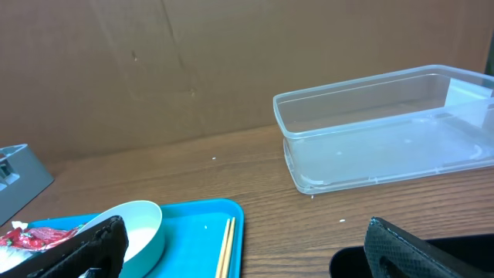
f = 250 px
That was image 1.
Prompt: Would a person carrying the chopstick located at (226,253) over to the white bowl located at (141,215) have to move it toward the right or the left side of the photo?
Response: left

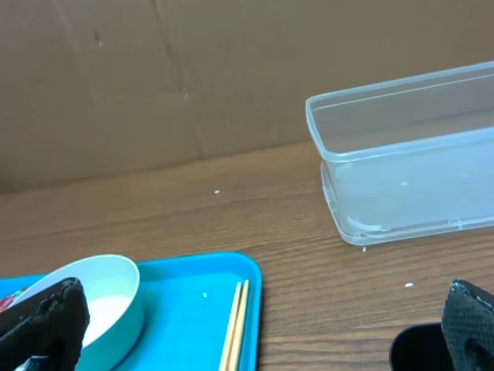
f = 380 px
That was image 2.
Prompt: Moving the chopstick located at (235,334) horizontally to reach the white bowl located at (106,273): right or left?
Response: left

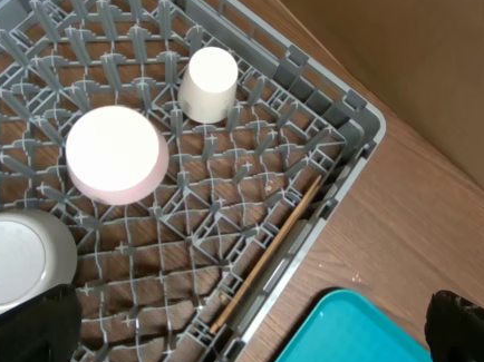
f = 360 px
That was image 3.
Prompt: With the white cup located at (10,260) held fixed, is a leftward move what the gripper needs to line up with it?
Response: yes

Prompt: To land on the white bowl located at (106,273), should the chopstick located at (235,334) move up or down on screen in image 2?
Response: up

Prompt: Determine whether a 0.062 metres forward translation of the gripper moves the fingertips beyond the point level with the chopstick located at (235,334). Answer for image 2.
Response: no

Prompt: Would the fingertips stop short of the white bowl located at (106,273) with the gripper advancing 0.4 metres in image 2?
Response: no

